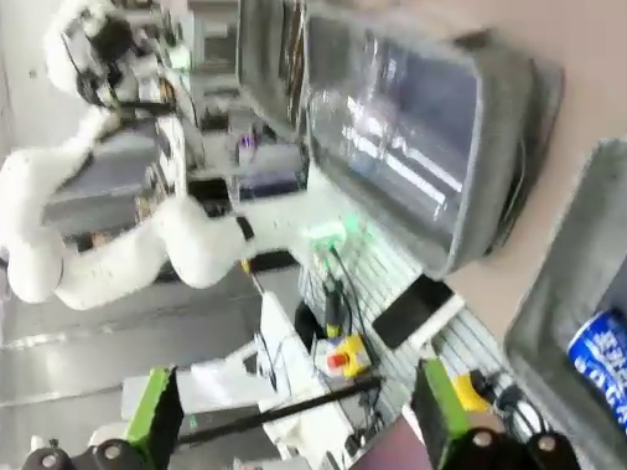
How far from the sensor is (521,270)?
0.431 m

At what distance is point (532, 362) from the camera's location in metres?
0.352

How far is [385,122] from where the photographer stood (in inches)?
22.66

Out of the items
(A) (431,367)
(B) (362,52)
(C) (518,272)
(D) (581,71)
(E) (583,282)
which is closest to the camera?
(A) (431,367)

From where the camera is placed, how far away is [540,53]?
353 mm

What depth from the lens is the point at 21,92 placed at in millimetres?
4251

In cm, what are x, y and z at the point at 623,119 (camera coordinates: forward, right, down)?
(29.3, 25.4, -9.4)

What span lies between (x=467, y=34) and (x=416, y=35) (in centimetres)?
6.5

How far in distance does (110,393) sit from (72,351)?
52.9cm

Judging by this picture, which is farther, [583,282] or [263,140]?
[263,140]

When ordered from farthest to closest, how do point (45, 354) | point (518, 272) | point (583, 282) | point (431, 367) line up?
point (45, 354)
point (518, 272)
point (583, 282)
point (431, 367)

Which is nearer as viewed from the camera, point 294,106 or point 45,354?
point 294,106

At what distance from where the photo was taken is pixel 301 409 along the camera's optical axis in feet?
2.337

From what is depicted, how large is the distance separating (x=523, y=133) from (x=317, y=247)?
0.669 metres

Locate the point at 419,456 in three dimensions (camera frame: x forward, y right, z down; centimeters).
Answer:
(74.8, 20.3, 41.2)

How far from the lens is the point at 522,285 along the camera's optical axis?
43.2 centimetres

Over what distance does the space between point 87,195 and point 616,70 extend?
5.181 metres

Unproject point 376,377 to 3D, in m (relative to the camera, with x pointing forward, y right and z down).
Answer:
(0.781, 0.116, 0.259)

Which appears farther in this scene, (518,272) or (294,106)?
(294,106)

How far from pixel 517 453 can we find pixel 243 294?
4.198 metres

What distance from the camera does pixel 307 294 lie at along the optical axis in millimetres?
1221

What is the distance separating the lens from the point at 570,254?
0.334 m

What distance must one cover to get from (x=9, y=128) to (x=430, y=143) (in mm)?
5399
